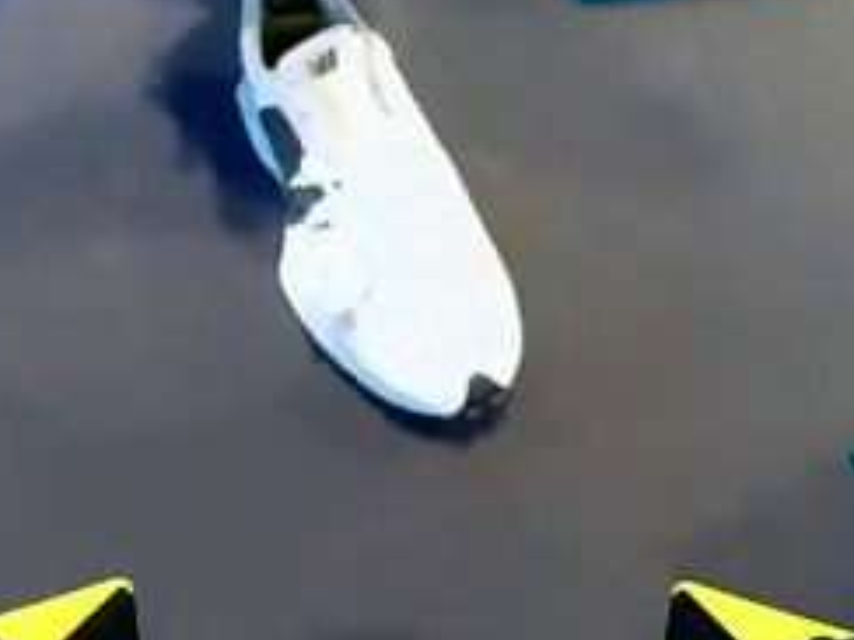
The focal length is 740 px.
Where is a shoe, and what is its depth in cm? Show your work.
Position in the image: (393, 274)
Opposite edges: (284, 234), (444, 154)
Apparent size = sqrt((444 - 284)^2 + (234 - 154)^2) = 179 px
Actual size ≈ 9.4 cm
Depth = focal length * actual size / apparent size = 740 * 9.4 / 179 = 38.9 cm
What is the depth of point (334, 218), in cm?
37.2
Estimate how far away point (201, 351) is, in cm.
41.1
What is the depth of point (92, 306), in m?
0.42
